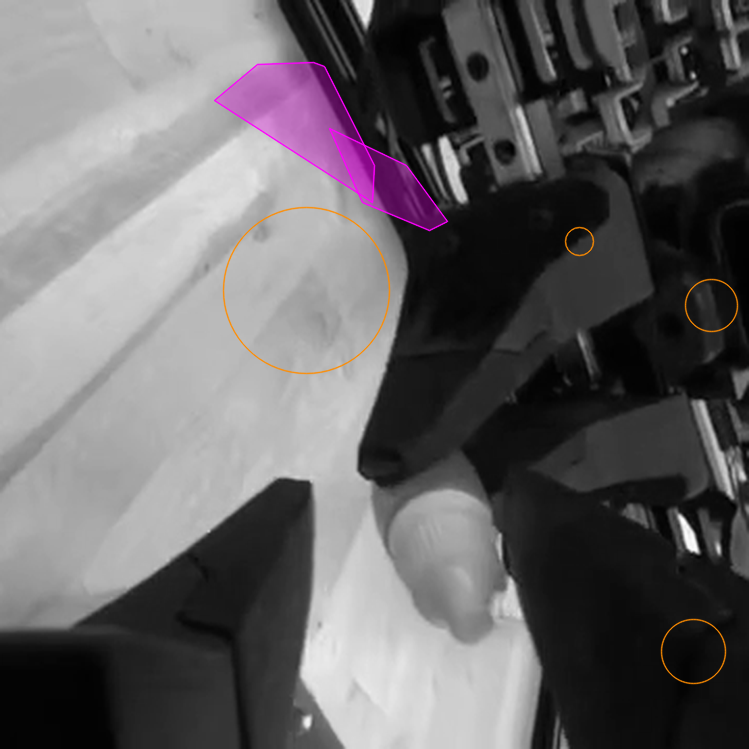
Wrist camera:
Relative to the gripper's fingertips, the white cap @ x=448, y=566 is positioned one centimetre to the right, one centimetre down and one centimetre back.
